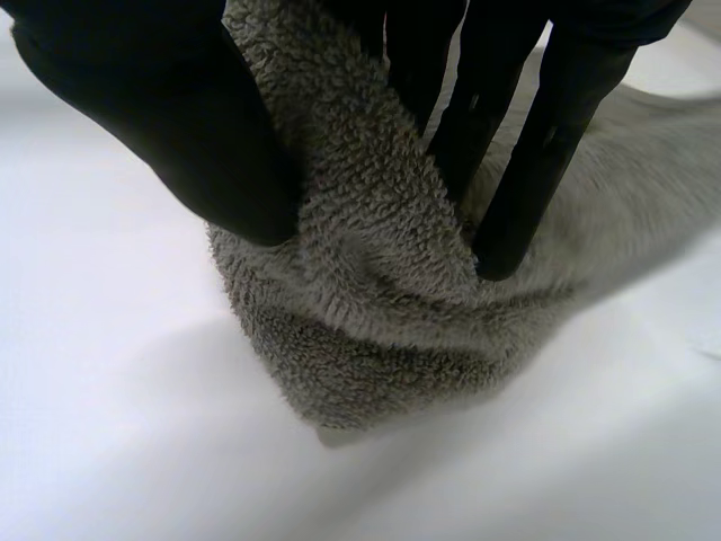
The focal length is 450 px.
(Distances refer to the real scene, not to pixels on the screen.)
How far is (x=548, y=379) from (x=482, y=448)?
0.144 feet

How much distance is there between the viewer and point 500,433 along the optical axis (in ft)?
0.50

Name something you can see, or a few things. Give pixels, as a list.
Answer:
- towel [372,292]

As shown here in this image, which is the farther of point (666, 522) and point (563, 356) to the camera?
point (563, 356)

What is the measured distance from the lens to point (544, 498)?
0.14 meters

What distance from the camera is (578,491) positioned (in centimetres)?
14.5

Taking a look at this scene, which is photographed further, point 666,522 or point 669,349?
point 669,349

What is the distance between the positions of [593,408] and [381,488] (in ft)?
0.29

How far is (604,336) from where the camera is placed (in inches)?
7.64

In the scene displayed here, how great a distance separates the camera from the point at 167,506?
0.13m

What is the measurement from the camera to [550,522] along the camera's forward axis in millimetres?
137

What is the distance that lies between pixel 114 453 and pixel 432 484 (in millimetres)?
101

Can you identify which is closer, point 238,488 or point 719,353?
point 238,488

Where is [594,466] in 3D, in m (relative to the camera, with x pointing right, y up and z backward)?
(0.082, -0.069, -0.153)

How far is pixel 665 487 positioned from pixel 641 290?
99mm

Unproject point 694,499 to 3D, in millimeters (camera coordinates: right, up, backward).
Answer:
(118, -81, -154)

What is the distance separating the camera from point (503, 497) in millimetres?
138

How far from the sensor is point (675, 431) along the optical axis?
0.17m
